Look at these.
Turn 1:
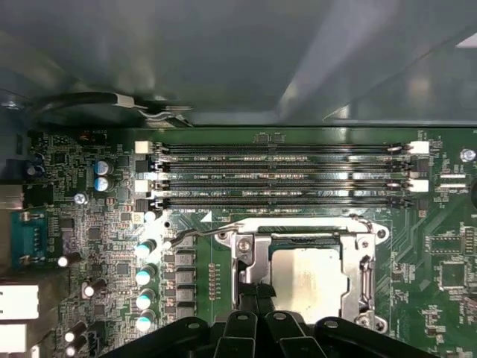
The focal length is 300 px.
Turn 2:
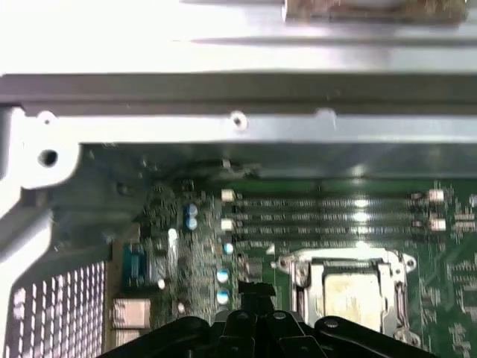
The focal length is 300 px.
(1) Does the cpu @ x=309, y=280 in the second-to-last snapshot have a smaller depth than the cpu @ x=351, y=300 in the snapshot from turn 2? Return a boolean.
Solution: True
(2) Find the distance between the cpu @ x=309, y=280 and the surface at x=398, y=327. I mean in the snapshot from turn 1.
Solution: 6.7 centimeters
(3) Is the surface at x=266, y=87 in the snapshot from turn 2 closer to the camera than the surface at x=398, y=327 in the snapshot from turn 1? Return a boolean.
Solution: True
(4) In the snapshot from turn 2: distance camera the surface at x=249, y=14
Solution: 26.6 centimeters
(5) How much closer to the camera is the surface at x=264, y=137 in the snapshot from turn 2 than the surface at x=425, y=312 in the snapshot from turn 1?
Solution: 10.2 centimeters
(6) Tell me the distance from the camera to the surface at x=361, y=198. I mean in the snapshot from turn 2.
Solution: 22.5 centimeters
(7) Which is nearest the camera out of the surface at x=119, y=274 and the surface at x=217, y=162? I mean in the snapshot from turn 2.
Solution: The surface at x=217, y=162
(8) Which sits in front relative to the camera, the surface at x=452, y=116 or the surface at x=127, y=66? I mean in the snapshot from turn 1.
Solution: The surface at x=127, y=66
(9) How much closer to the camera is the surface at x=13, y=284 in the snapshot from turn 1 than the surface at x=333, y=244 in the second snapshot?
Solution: 7.6 centimeters
